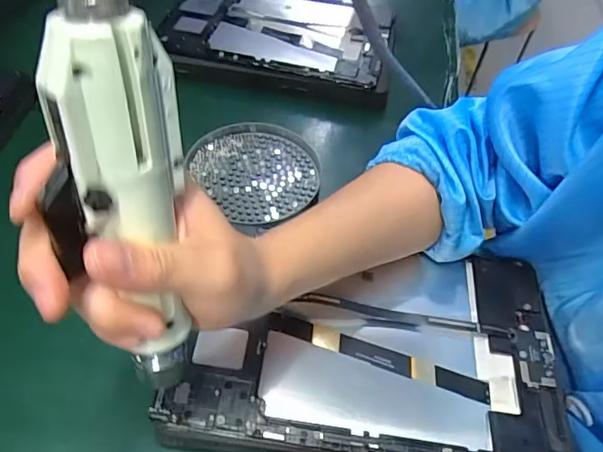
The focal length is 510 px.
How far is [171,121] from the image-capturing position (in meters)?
0.186

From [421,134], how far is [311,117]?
0.196 meters

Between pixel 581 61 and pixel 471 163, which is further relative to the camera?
pixel 471 163

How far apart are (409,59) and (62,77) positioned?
0.463 m

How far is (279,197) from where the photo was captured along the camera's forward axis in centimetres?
42.1

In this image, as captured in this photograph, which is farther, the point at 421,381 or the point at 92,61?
the point at 421,381

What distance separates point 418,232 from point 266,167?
0.500 feet

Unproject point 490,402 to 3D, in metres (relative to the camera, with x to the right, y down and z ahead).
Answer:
(0.114, 0.107, 0.315)

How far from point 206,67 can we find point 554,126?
0.340 meters

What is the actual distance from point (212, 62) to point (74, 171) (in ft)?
1.220

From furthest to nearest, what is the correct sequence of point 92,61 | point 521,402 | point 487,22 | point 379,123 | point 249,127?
point 487,22
point 379,123
point 249,127
point 521,402
point 92,61

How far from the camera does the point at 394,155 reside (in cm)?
35.3

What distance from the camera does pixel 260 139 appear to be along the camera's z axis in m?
0.459

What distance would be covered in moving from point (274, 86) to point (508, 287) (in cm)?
29.2

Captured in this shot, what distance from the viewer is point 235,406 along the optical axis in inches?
11.77

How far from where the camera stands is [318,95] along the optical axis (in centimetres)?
51.1

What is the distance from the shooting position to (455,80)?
545 millimetres

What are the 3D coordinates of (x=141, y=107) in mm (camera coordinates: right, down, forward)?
(-54, -40, 169)

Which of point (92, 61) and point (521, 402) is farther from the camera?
point (521, 402)

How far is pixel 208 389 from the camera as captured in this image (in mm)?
303

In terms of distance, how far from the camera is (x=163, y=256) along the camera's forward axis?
190mm

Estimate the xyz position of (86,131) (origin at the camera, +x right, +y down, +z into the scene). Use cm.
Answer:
(-7.1, -3.1, 16.5)

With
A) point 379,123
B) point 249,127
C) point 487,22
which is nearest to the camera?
point 249,127
